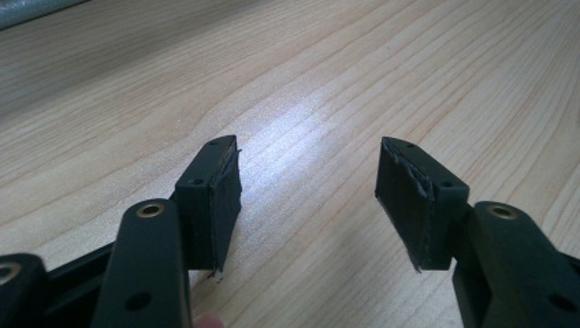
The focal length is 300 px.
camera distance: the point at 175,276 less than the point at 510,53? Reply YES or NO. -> YES
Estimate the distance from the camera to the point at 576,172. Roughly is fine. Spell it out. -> Sixteen centimetres
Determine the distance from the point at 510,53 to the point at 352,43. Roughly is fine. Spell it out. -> Eleven centimetres
